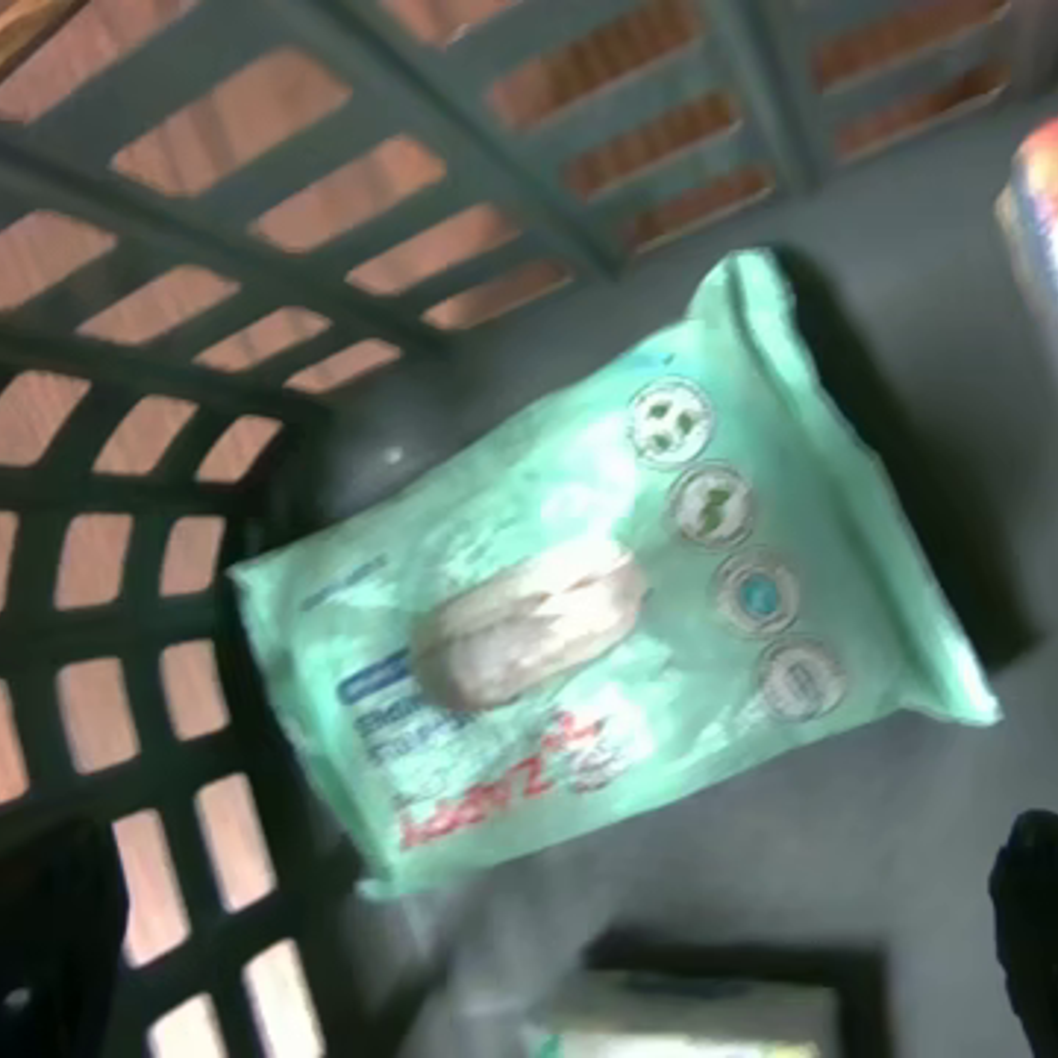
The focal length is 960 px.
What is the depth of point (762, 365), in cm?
15.4
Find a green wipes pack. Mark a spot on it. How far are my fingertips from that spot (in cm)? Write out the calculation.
Where the fingertips would meet: at (538, 868), depth: about 9.5 cm
Green wipes pack: at (630, 606), depth: about 15.8 cm
Ahead = object depth - fingertip depth = 15.8 - 9.5 = 6.3 cm
Right of the fingertips: about 1.5 cm
Down from the fingertips: about -2.1 cm
Straight-line distance = sqrt(ahead^2 + right^2 + down^2) = sqrt(6.3^2 + 1.5^2 + (-2.1)^2) = 6.8 cm
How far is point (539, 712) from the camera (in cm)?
16.4
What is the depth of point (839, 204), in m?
0.162
